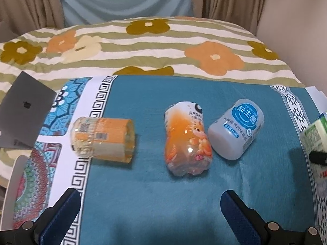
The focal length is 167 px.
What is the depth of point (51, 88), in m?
0.633
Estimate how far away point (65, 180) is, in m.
0.227
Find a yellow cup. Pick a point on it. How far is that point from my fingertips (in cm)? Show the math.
Where the fingertips would meet: at (151, 186), depth ~ 13.1 cm
Yellow cup: at (104, 141), depth ~ 19.5 cm
Ahead = object depth - fingertip depth = 19.5 - 13.1 = 6.4 cm
Right of the fingertips ~ -5.7 cm
Down from the fingertips ~ -3.7 cm
Total distance = sqrt(ahead**2 + right**2 + down**2) = sqrt(6.4**2 + (-5.7)**2 + (-3.7)**2) = 9.3 cm
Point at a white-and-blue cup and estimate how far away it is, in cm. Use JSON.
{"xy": [236, 128], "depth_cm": 18.6}
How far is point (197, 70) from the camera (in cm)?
61.0
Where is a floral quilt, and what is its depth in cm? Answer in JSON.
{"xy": [139, 48], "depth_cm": 70.5}
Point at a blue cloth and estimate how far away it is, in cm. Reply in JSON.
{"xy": [166, 220], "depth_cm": 19.5}
